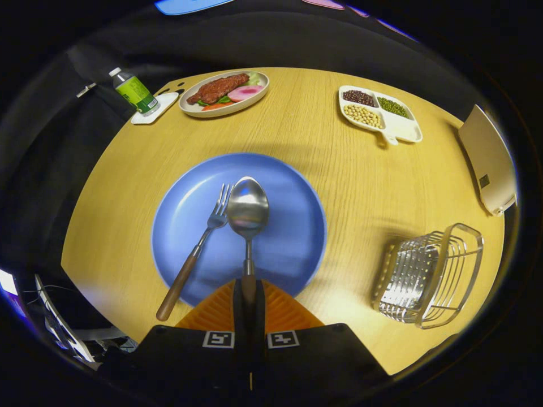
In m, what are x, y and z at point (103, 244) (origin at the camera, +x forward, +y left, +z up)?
(0.221, 0.296, -0.081)

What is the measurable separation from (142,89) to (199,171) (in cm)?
34.9

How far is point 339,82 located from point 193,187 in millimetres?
422

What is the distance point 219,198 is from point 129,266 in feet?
0.609

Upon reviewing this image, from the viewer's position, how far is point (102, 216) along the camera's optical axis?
245mm

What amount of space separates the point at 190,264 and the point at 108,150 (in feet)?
1.455

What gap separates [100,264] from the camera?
20.6cm

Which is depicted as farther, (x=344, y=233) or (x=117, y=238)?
(x=117, y=238)

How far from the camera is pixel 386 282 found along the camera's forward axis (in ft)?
0.479

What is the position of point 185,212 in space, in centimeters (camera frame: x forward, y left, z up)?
(21.3, 10.7, -1.3)

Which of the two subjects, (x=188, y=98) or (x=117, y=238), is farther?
(x=188, y=98)

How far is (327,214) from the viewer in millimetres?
203

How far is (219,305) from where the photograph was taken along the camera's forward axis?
92mm

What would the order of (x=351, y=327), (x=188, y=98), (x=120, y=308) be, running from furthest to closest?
(x=188, y=98), (x=120, y=308), (x=351, y=327)

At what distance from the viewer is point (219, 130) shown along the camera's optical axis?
0.280m

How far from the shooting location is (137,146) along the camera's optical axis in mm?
304

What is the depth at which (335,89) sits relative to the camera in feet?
1.016

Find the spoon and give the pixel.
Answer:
[248,217]
